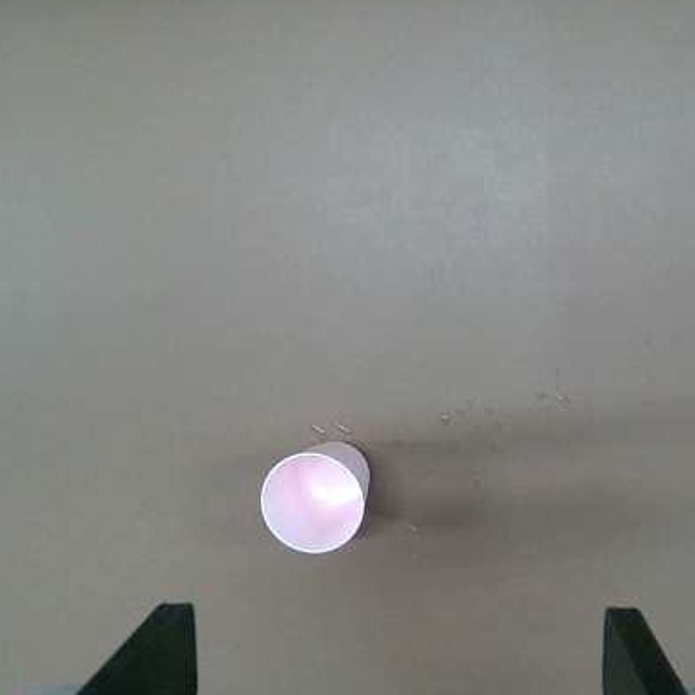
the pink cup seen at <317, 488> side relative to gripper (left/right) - left
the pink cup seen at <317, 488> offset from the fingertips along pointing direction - 407 millimetres
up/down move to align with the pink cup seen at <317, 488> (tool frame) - down: 80 millimetres
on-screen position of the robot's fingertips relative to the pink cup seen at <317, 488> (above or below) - below
